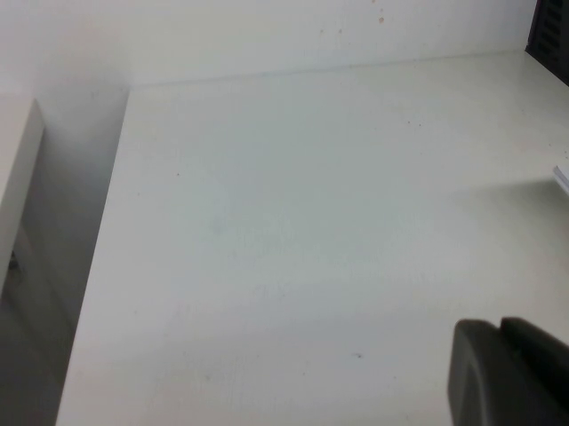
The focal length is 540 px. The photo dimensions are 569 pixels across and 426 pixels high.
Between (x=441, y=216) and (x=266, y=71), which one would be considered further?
(x=266, y=71)

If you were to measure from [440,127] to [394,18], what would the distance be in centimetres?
15.0

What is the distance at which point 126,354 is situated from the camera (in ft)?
1.039

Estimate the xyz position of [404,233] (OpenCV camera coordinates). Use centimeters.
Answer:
(8.8, 0.9, 38.7)

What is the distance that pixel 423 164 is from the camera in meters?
0.450

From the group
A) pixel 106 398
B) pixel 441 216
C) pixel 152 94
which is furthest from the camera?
pixel 152 94

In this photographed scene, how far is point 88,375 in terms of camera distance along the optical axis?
1.006ft

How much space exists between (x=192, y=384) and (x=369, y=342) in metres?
0.104

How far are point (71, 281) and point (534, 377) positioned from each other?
76.0cm

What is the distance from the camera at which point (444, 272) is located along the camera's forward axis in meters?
0.354

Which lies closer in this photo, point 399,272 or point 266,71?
point 399,272

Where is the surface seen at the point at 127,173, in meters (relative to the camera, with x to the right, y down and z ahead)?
(-0.132, -0.041, 0.462)

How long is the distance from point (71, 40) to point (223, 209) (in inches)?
10.85

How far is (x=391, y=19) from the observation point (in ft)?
1.865

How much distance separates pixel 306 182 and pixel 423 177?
0.095m

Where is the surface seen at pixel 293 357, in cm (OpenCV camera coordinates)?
(0.7, 7.9, 31.1)

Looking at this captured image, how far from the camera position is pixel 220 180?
0.447m

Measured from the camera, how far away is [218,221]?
40.7cm

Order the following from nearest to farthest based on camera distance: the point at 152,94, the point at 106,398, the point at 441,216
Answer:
the point at 106,398
the point at 441,216
the point at 152,94

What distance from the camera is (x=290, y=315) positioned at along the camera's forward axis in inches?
13.16

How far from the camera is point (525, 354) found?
0.304 feet

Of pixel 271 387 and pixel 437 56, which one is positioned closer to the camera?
pixel 271 387

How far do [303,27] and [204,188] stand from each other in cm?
23.3
